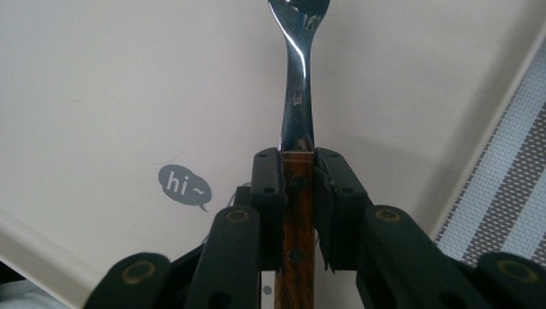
how far is the fork seen at (296, 97) from the tray seen at (97, 97) in real life
In inches, please.
Answer:
5.2
Please tell me the depth of the tray seen at (97, 97) as seen from the camera. In inches, please.
Answer:
6.4
Quick one: depth of pixel (182, 53), in inches?
Answer:
6.0
I need to know which is nearer the camera, pixel (180, 119) or pixel (287, 148).
Answer:
pixel (287, 148)
How much distance separates the camera from the fork seen at (296, 97), in inches?
Answer:
3.6
In terms of distance from the camera, by what margin does pixel (329, 101) exceed pixel (338, 246), in inches?
Answer:
2.4
